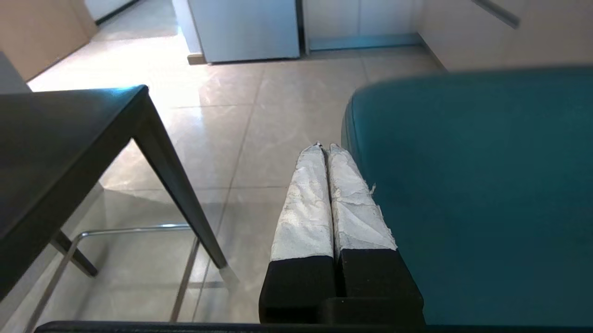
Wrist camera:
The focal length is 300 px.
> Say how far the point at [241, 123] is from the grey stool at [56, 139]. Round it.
Around 107 centimeters.
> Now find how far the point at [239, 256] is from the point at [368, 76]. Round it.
Around 125 centimeters.
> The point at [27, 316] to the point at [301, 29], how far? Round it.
Around 186 centimeters.
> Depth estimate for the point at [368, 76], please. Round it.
Around 168 centimeters.
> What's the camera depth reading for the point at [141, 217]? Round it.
Around 104 centimeters.
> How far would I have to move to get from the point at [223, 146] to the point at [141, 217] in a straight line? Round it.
Around 45 centimeters.
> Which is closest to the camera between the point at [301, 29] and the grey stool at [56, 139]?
The grey stool at [56, 139].
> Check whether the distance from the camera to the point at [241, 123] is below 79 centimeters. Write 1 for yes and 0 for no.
0
